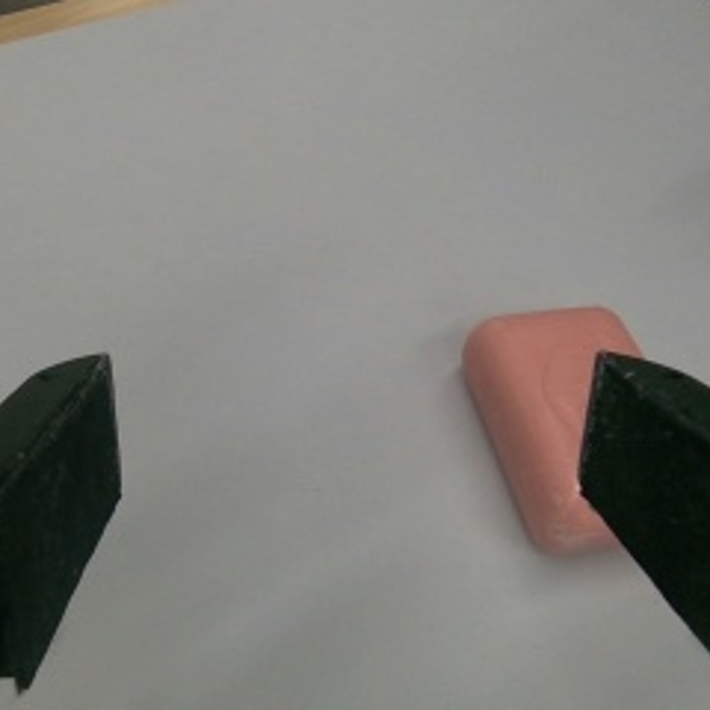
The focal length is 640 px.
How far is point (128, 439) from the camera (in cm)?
21.3
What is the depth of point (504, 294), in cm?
25.7
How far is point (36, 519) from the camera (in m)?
0.072
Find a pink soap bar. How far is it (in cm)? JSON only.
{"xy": [531, 350], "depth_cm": 20.6}
